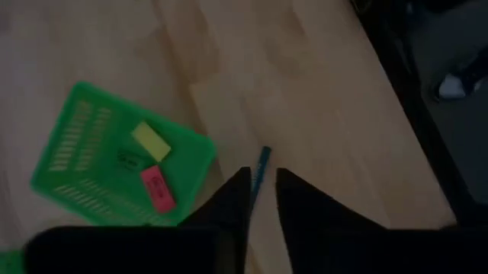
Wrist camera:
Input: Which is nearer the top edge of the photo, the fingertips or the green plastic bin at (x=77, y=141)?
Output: The green plastic bin at (x=77, y=141).
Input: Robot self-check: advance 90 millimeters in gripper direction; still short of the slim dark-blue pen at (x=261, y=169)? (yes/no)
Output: Yes.
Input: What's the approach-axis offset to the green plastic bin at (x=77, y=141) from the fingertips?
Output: 14.5 centimeters.
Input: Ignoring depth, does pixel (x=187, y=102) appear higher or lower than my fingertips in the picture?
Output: Higher.
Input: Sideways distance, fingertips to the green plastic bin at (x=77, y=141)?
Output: Left: 18.8 centimeters.
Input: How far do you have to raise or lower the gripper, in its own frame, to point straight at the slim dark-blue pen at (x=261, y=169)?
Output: Down: 6.6 centimeters.
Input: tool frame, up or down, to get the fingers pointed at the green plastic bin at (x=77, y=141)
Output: Down.
